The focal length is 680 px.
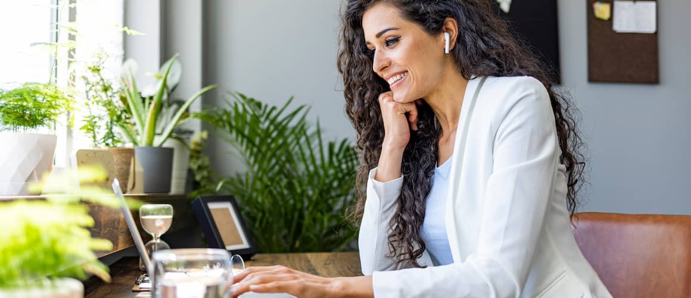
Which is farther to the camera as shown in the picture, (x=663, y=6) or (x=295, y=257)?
(x=663, y=6)

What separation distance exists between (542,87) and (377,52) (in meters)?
0.47

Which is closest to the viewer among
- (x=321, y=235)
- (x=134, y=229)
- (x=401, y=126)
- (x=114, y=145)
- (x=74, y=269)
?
(x=74, y=269)

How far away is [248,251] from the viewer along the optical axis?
228cm

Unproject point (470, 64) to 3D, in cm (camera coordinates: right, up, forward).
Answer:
(32, 22, 174)

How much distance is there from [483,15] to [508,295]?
2.70 feet

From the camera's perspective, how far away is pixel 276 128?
333 centimetres

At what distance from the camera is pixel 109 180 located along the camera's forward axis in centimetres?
206

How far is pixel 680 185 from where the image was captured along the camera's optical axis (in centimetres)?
403

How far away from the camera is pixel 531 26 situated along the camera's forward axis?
12.7ft

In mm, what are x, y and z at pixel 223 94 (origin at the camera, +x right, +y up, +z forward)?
(-643, 287, 3570)

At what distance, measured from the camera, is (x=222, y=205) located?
235 centimetres

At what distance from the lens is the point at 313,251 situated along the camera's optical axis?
3287 millimetres

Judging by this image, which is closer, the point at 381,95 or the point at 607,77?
the point at 381,95

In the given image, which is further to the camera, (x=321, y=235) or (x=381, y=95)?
(x=321, y=235)

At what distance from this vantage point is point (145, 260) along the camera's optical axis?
1155mm

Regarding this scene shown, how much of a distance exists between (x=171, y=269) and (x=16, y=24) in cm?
135

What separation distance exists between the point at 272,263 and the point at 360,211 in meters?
0.36

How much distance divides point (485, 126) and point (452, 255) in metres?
0.36

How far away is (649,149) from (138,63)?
291 centimetres

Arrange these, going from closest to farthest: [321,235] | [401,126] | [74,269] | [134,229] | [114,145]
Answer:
[74,269] < [134,229] < [401,126] < [114,145] < [321,235]

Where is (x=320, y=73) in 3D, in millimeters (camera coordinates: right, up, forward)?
(-134, 410, 3691)

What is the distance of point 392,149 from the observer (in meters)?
1.85
